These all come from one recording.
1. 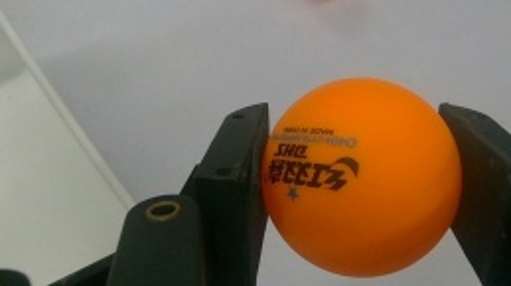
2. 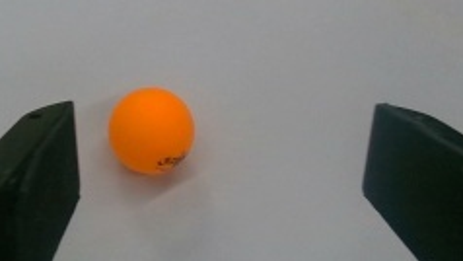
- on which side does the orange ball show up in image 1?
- Right.
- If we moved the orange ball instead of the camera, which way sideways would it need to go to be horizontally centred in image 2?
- Right.
